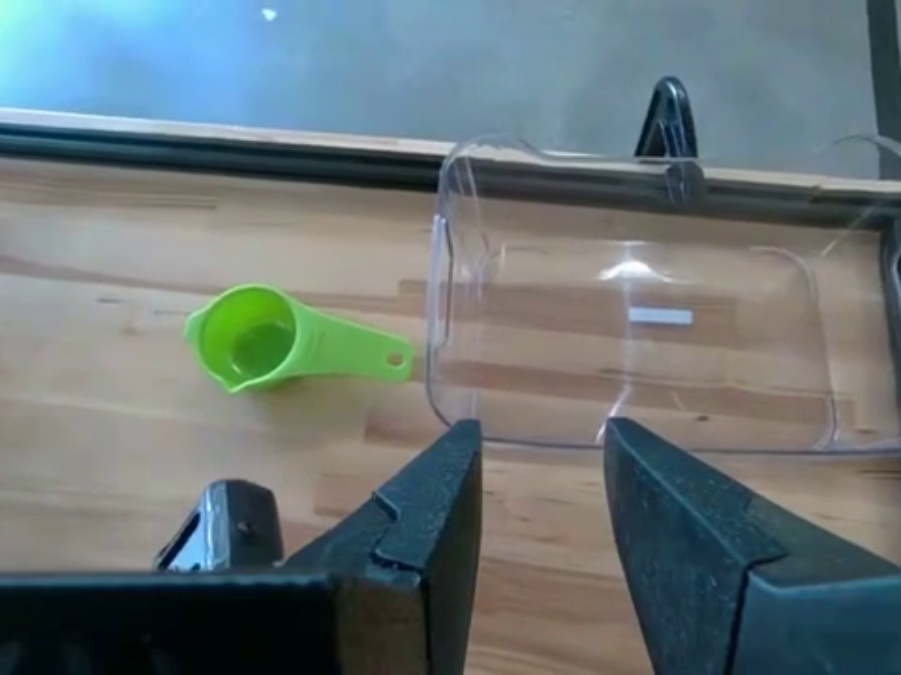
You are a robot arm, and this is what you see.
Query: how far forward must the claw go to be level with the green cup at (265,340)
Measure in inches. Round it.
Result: 11 inches.
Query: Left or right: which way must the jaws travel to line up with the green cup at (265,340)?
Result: Left.
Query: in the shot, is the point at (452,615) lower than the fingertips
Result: Yes.
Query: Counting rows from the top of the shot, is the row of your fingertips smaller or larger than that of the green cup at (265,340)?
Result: Larger.
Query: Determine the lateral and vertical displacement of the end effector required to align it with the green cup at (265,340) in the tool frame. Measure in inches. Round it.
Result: Left 6 inches; down 3 inches.
